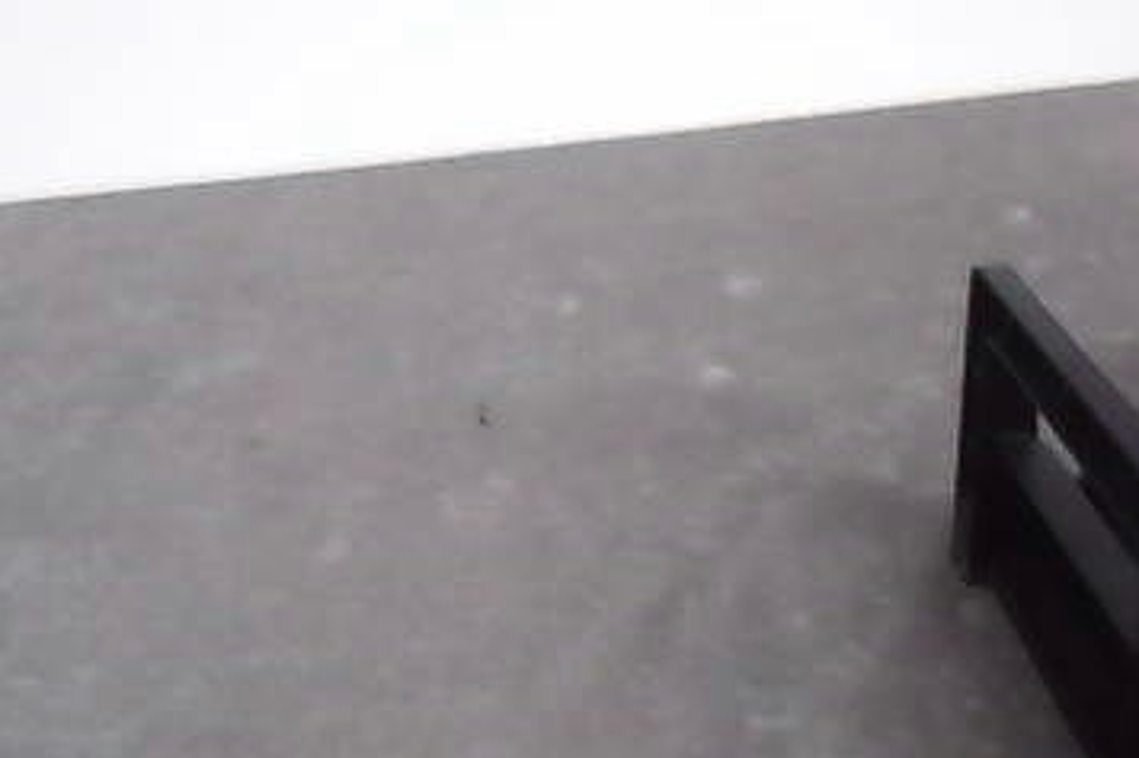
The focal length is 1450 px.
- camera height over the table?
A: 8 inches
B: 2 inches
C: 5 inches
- A
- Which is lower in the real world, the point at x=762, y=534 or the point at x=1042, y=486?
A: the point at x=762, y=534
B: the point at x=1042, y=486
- A
